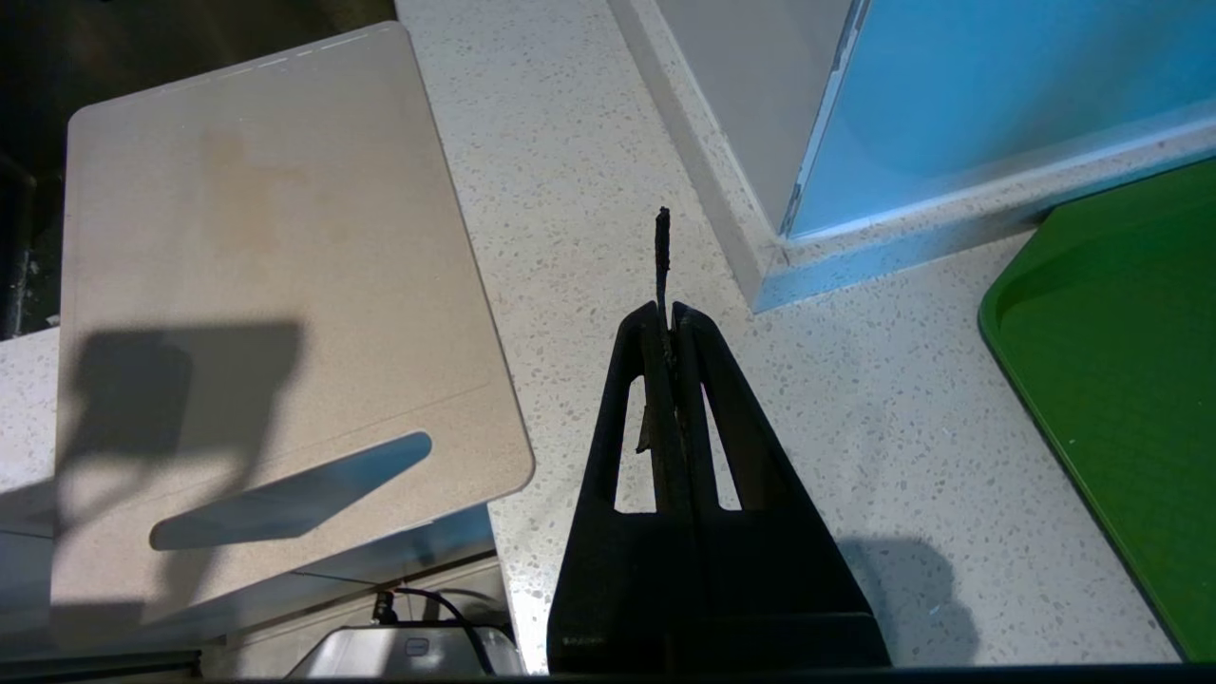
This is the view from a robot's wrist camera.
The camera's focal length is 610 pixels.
How much is the width of the cutting board (centimetres)? A rough figure will do.
26

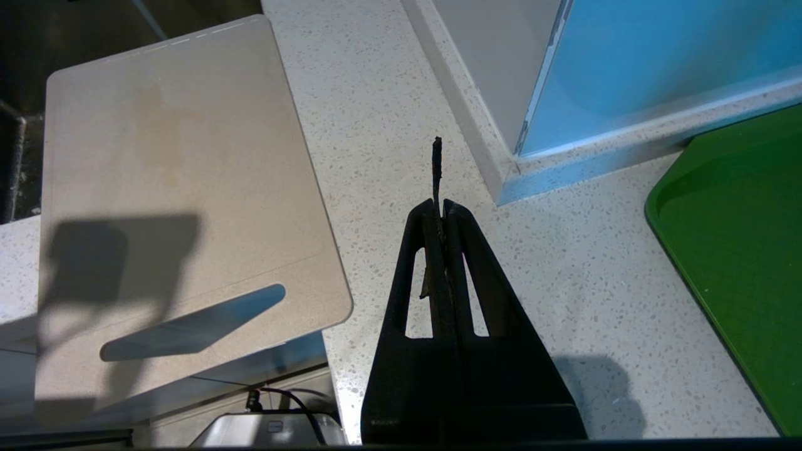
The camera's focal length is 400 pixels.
How much is the width of the board (centimetres)? A rough figure will do.
26

